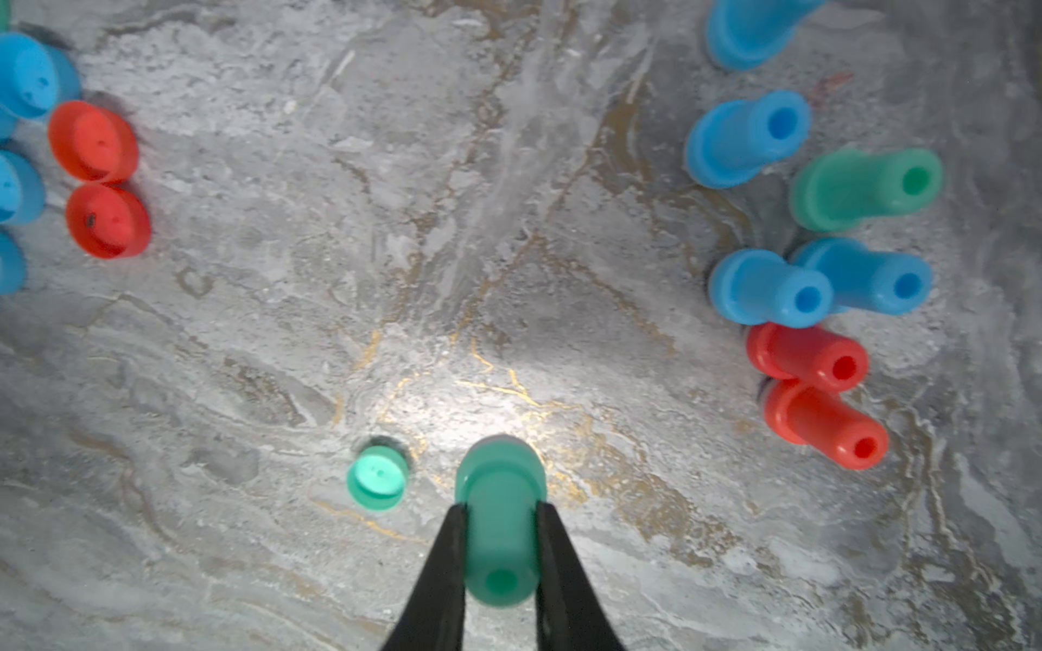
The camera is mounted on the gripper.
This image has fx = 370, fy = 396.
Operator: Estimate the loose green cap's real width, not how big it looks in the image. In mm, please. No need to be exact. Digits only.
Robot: 26
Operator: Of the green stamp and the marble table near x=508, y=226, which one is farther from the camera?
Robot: marble table
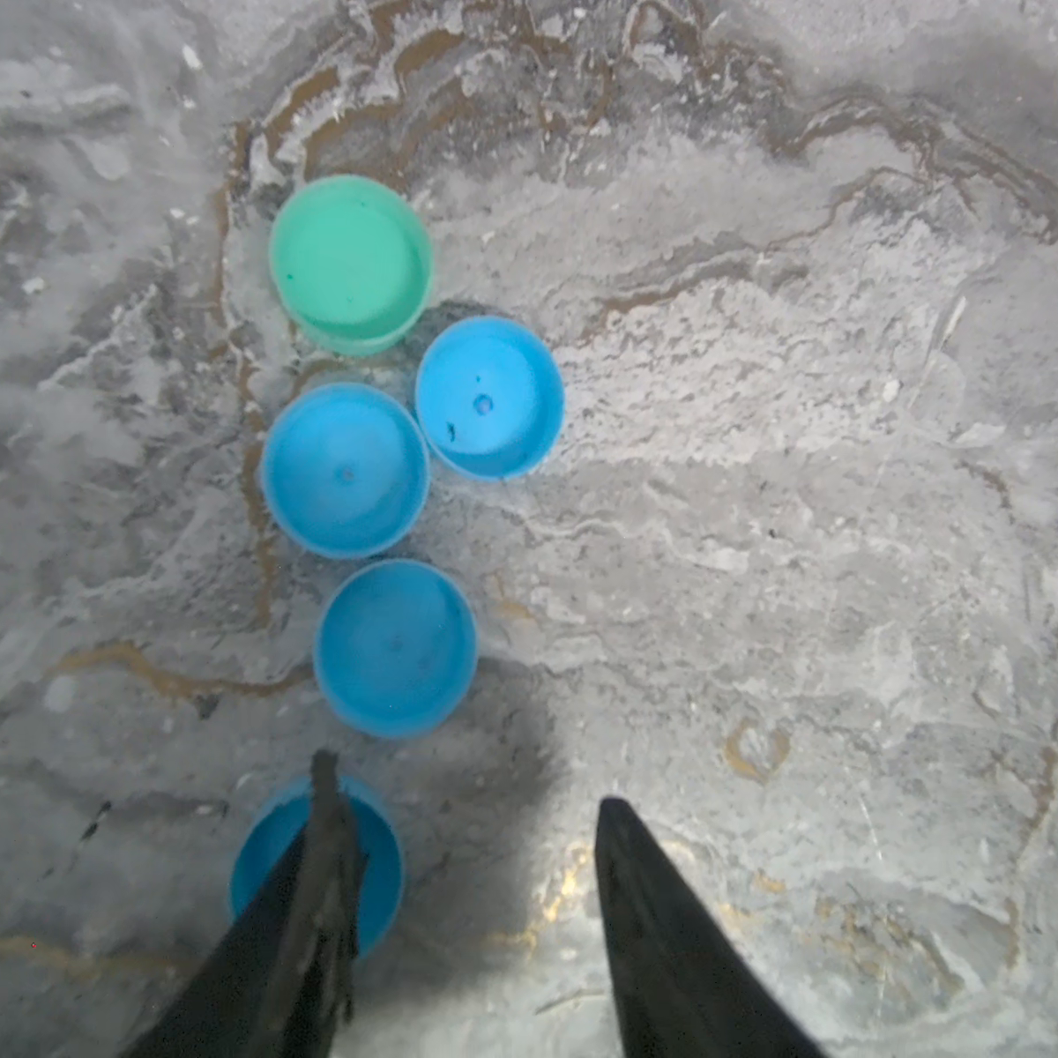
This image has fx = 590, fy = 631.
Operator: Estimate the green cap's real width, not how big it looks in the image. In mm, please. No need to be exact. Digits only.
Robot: 26
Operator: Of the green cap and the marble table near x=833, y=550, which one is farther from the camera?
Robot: marble table
